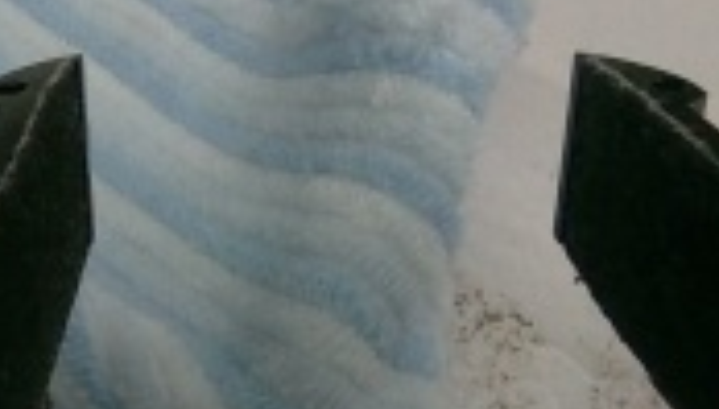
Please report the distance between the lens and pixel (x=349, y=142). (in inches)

6.5

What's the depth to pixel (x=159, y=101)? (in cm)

17.5

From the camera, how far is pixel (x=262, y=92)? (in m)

0.176

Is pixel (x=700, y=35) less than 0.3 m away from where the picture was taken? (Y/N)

Y

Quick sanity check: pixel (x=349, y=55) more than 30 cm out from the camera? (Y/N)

N

